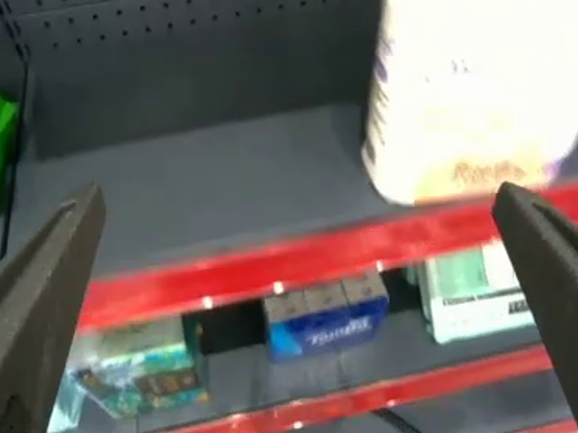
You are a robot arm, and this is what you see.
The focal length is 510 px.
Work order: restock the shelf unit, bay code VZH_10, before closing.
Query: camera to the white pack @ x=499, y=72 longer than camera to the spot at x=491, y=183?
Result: no
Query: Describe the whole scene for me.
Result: The photo shows dark grey shelves with bright red front edges, seen at a tilt between two dark gripper fingers. A large white package stands at the right of the upper shelf, which is otherwise mostly empty. Several smaller packs, including a blue one in the middle, sit on the shelf beneath.
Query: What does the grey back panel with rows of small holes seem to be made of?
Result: It seems to be made of metal.
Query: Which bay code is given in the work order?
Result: Bay code VZH_10
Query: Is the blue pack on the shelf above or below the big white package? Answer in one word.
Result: Below
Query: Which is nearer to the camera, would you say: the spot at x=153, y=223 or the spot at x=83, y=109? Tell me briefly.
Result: The spot at x=153, y=223.
